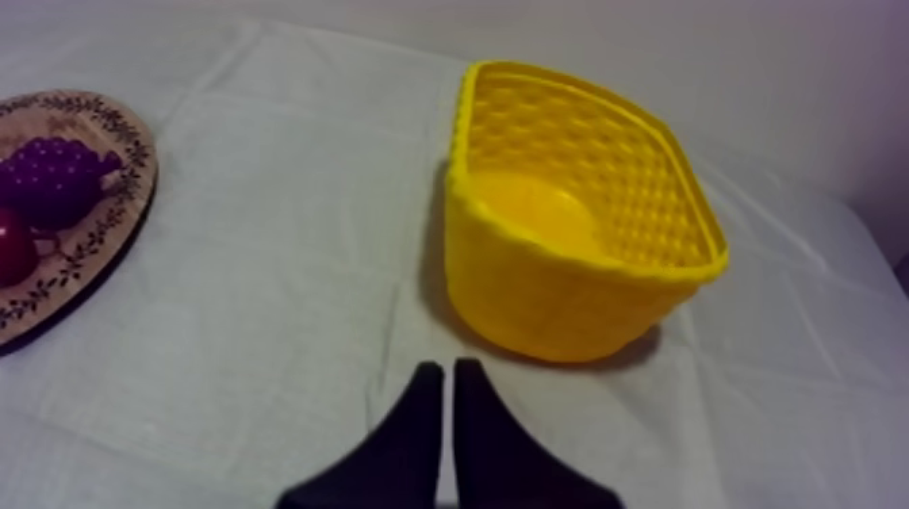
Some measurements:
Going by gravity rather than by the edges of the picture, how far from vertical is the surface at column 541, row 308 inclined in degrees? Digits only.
8
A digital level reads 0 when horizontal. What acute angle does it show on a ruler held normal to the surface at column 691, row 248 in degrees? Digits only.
10
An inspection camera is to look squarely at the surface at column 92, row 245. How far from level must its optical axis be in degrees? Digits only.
84
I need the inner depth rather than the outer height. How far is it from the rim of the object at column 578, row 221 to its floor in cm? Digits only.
10.5
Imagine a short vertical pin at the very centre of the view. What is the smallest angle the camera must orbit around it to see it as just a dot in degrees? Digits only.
46
